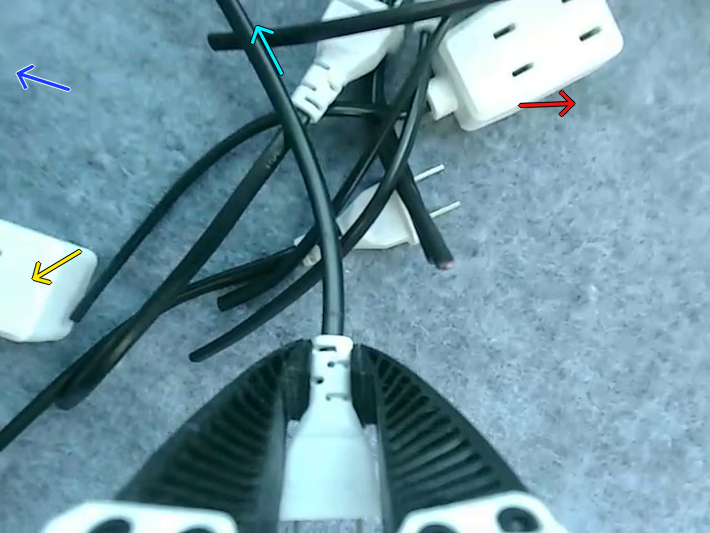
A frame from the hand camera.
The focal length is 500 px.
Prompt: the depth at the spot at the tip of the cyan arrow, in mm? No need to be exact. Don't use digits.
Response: one hundred fifty-six millimetres

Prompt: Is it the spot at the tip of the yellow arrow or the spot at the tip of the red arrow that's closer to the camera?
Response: the spot at the tip of the yellow arrow

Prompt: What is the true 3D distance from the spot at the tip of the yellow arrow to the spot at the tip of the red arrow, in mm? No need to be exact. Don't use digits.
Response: one hundred seventy-one millimetres

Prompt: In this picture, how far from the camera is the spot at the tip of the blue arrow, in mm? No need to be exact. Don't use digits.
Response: one hundred fifty-two millimetres

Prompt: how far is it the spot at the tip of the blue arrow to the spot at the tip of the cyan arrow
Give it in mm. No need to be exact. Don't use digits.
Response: seventy-four millimetres

